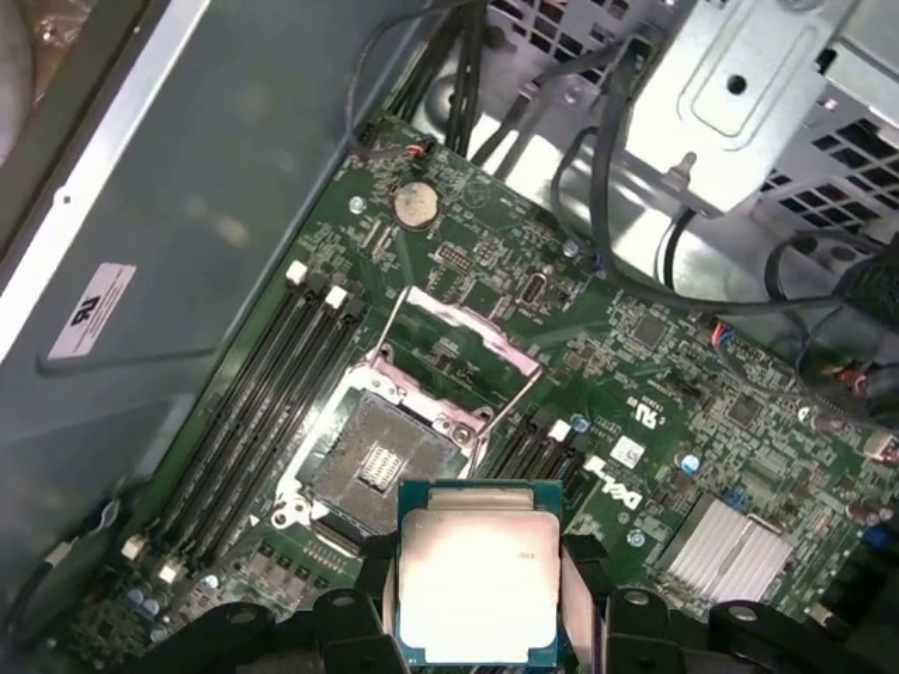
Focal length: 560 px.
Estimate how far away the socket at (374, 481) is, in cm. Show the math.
Physical size ~ 6.7 cm
Edges: (342, 535), (413, 417)
Size in pixels = sqrt((413 - 342)**2 + (535 - 417)**2) = 138 px
Distance from the camera = focal length * physical size / size in pixels = 560 * 6.7 / 138 = 27.2 cm
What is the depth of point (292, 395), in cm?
26.3
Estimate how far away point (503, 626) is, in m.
0.15
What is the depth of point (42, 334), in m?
0.14
